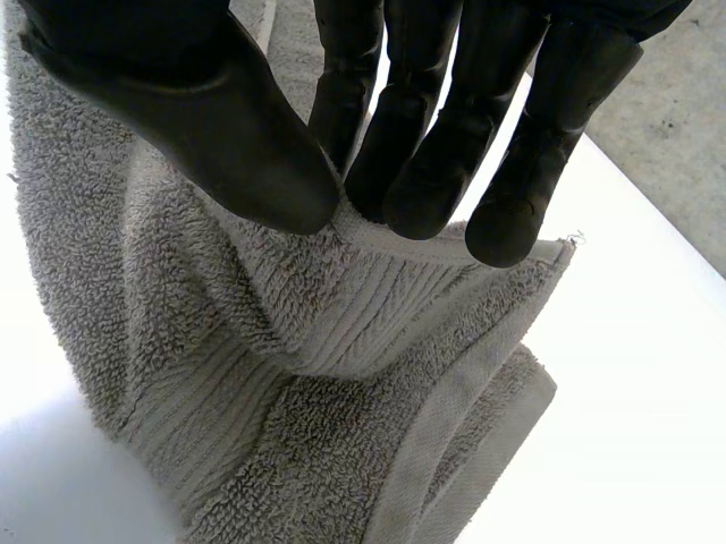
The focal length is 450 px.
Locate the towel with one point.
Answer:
[296, 363]

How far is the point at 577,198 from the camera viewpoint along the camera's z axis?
20.49 inches

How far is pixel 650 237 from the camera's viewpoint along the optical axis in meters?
0.543

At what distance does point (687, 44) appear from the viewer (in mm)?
537

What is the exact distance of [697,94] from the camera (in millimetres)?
544

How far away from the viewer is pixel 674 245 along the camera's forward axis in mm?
557

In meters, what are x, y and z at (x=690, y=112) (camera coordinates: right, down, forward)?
(0.413, -0.194, 0.552)

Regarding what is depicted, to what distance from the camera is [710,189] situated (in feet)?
1.835

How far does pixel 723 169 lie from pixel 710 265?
122mm

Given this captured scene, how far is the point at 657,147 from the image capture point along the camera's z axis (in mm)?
586

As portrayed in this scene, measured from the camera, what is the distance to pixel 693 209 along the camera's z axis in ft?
1.892

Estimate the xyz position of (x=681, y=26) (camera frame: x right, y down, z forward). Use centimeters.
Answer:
(39.1, -29.4, 53.7)
